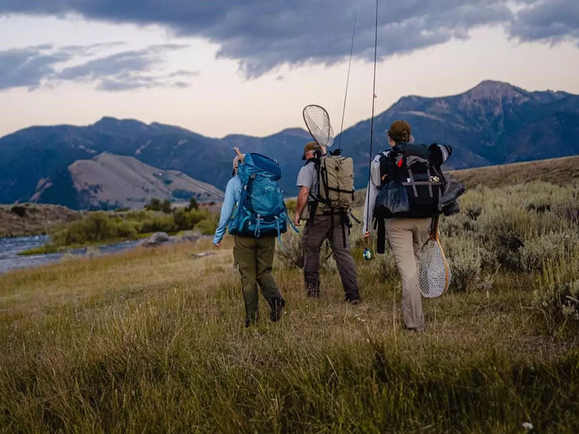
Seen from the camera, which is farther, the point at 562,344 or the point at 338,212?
the point at 338,212

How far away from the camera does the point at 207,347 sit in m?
5.40

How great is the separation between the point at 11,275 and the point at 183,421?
48.5ft

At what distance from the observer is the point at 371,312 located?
710 centimetres

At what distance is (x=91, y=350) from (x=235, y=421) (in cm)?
229

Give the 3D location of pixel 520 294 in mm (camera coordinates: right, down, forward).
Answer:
(3090, 1086, 7142)

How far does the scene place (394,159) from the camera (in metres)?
6.23

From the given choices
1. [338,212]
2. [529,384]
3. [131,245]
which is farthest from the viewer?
[131,245]

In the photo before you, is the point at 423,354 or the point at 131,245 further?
the point at 131,245

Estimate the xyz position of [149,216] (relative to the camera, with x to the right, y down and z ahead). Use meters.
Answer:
(-13.89, -0.04, 44.68)

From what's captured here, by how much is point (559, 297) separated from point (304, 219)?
5121 millimetres

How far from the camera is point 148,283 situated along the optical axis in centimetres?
1159

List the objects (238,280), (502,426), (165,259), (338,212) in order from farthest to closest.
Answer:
(165,259)
(238,280)
(338,212)
(502,426)

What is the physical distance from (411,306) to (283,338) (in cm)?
165

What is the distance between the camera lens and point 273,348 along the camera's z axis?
5.25 m

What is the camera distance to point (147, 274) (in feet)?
44.5

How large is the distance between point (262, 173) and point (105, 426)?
13.8ft

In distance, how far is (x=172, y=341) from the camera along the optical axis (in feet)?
17.6

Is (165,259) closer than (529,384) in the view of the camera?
No

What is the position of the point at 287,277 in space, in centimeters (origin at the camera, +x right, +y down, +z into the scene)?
(-13, 132, 1021)

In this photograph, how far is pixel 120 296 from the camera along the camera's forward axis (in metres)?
10.1

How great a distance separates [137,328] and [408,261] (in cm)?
361

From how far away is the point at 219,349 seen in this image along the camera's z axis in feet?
17.8
